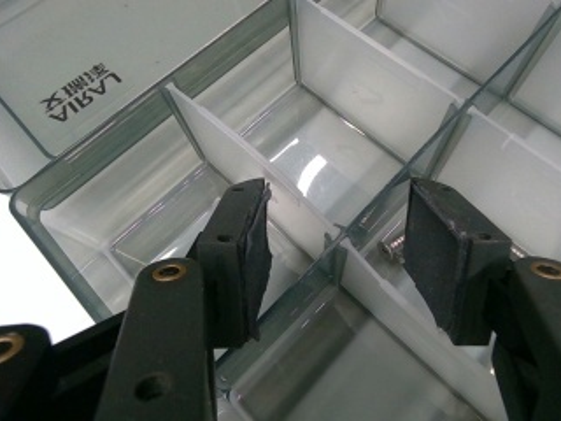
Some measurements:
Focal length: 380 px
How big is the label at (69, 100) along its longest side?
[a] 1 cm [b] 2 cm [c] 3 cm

[c] 3 cm

